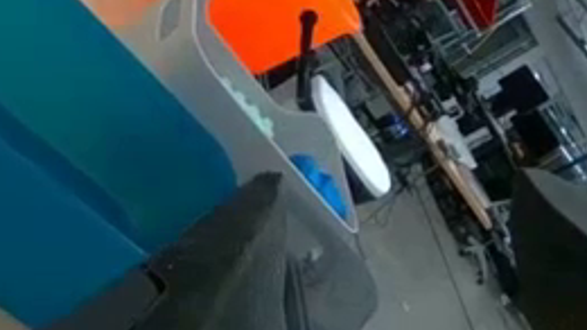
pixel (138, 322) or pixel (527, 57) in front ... pixel (138, 322)
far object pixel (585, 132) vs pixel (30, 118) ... pixel (585, 132)
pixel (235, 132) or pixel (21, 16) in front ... pixel (21, 16)
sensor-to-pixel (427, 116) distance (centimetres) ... 267.8
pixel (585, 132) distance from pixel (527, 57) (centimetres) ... 57.5
